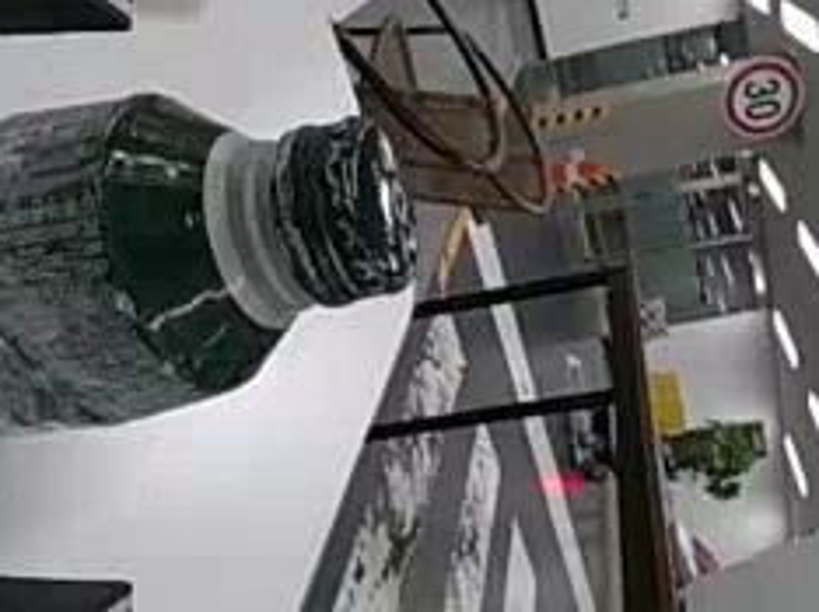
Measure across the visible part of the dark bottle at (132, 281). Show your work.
Real size ≈ 6.4 cm
Edge pixels: (105, 105), (153, 412)
Size in the image = √((153 − 105)² + (412 − 105)²) = 311 px
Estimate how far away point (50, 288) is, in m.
0.139
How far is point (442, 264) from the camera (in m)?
3.656
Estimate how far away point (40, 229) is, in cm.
13.7
